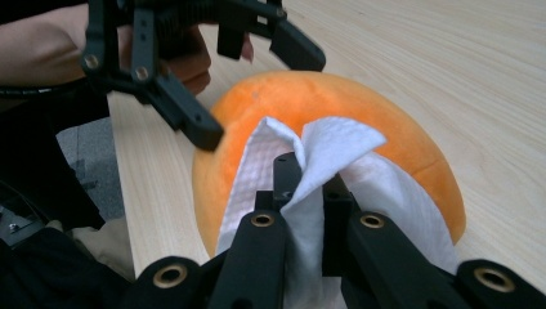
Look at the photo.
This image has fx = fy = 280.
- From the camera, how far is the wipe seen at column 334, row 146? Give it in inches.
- It's about 3.4 inches away.
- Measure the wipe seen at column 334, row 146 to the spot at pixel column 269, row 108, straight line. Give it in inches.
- Just about 1.7 inches.
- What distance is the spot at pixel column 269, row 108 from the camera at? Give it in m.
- 0.120 meters from the camera.
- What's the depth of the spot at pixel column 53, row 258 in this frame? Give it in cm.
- Approximately 27.0 centimeters.
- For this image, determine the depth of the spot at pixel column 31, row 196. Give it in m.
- It's roughly 0.373 meters from the lens.
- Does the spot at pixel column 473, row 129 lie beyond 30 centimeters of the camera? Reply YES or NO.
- NO
